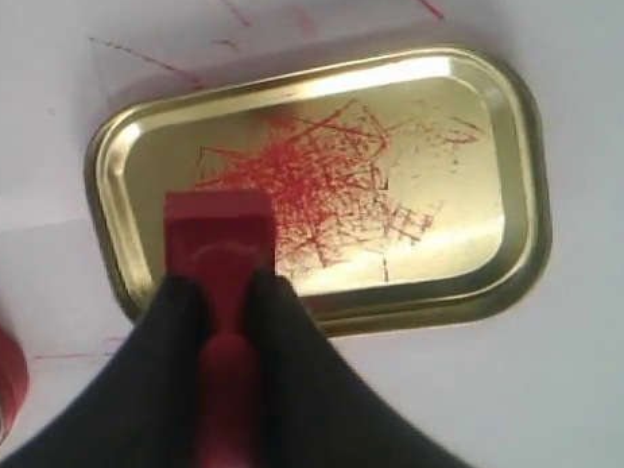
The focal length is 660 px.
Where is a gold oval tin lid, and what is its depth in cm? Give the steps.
Pixel: (398, 163)
Endpoints: (300, 72), (340, 333)
Span in the image = sqrt((340 - 300)^2 + (333 - 72)^2) = 264 px
Real span: about 8.6 cm
Depth = focal length * real span / span in the image = 660 * 8.6 / 264 = 21.5 cm
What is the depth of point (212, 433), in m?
0.100
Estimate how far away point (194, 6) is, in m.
0.197
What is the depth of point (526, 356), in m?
0.211
